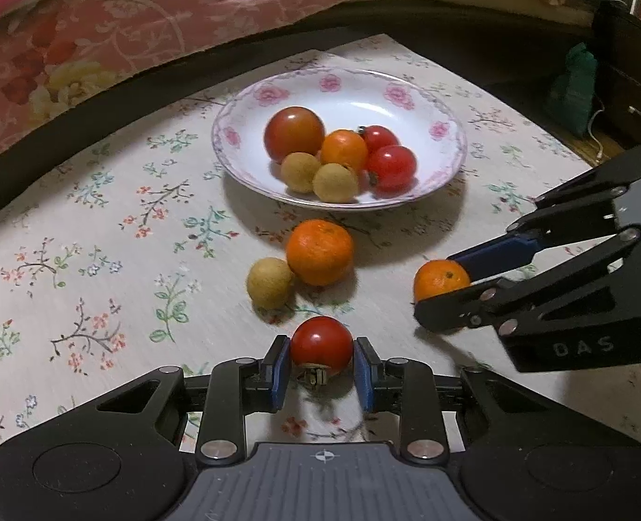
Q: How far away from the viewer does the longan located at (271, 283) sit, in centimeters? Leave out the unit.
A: 16.9
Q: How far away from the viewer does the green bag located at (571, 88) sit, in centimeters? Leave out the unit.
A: 71.4
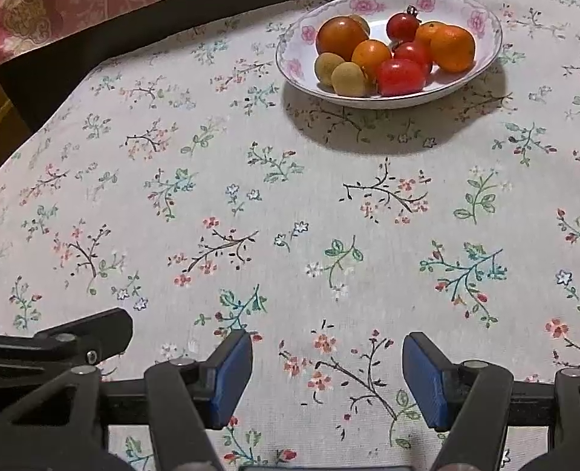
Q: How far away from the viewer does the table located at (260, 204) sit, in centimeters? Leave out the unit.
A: 29.0
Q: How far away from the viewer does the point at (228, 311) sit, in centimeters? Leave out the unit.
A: 24.7
